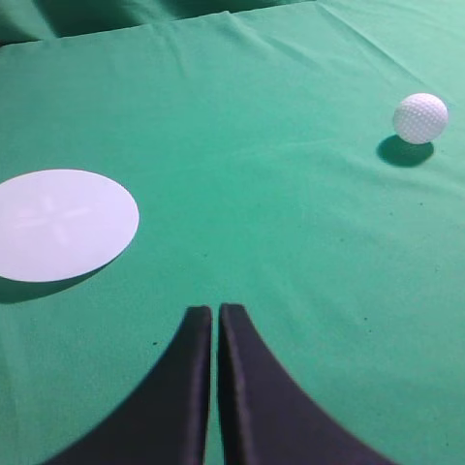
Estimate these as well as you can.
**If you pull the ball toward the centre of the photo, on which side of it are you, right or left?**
left

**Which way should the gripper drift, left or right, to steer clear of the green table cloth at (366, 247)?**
left

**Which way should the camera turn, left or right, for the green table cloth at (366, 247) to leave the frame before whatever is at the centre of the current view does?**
left

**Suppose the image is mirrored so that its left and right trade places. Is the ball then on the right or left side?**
left

